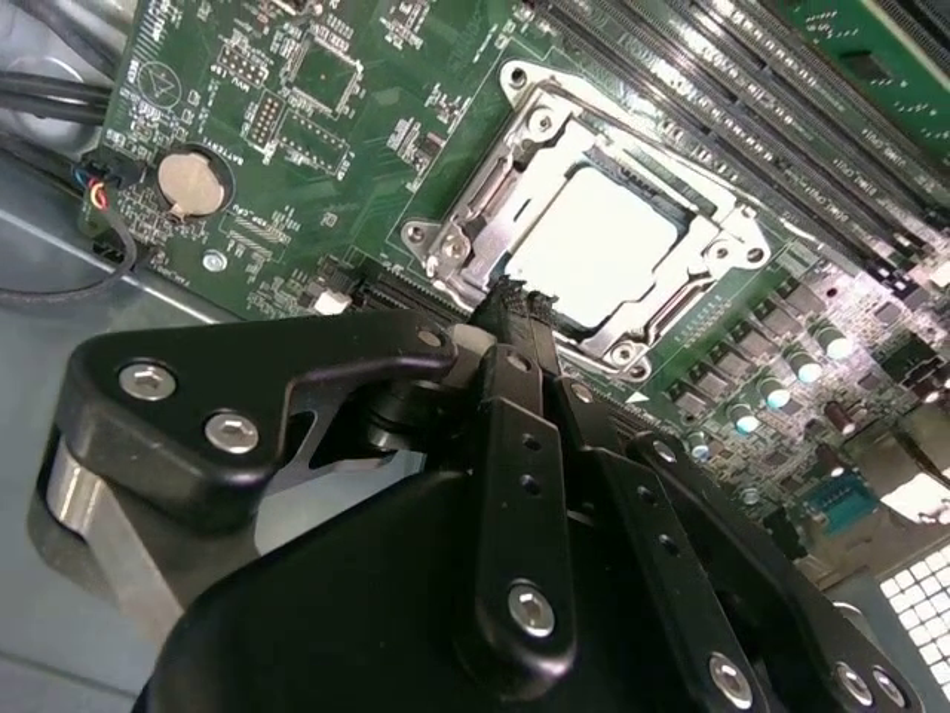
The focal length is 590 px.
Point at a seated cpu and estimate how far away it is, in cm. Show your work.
Position in the image: (601, 245)
Edges: (558, 298), (636, 198)
Size in the image = √((636 - 558)² + (298 - 198)²) = 127 px
Physical size ≈ 3.9 cm
Depth = focal length · physical size / size in the image = 590 · 3.9 / 127 = 18.1 cm
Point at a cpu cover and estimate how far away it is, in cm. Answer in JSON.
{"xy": [517, 210], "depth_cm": 17.7}
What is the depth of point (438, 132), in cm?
17.2
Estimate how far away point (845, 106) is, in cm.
16.1
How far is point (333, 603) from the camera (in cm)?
6.1
